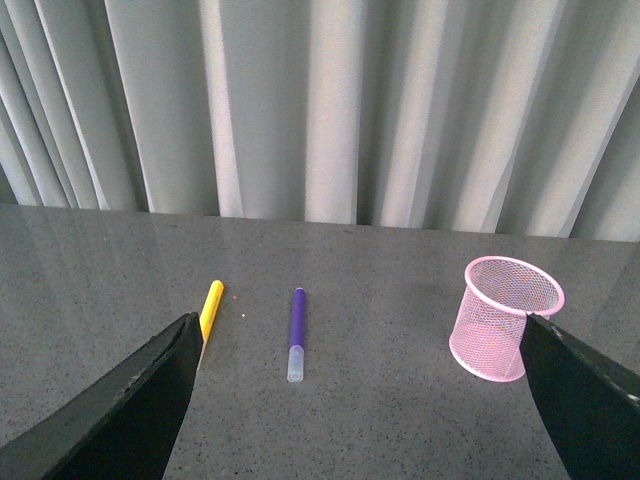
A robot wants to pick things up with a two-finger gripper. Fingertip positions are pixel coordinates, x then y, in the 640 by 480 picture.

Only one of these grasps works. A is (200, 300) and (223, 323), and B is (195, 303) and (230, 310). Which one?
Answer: B

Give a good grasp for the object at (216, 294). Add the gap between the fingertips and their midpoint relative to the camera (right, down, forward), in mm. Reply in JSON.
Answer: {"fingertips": [[197, 309], [226, 310]], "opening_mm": 35, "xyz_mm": [-128, 76, 471]}

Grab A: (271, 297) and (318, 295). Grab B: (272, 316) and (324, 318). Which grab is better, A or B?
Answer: B

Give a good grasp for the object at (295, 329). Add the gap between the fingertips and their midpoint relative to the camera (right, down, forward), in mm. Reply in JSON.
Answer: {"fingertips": [[281, 331], [313, 332]], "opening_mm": 36, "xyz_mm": [-25, 96, 446]}

